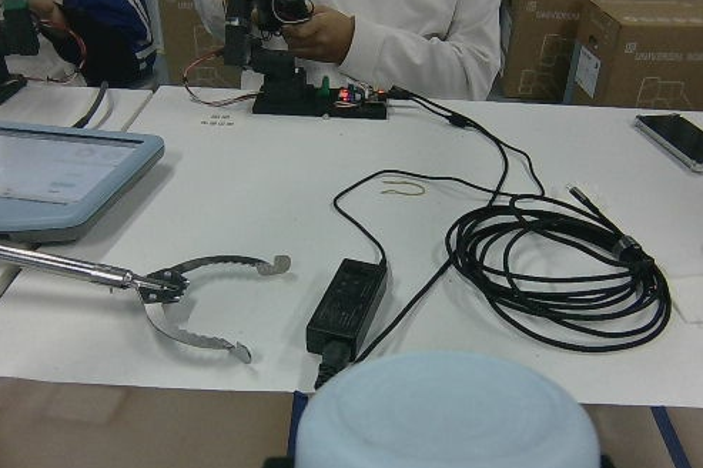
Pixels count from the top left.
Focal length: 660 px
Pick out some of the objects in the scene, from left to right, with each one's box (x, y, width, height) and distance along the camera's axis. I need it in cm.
1. black power adapter: [307, 258, 79, 132]; 57.0 cm
2. coiled black cable: [445, 195, 225, 157]; 64.2 cm

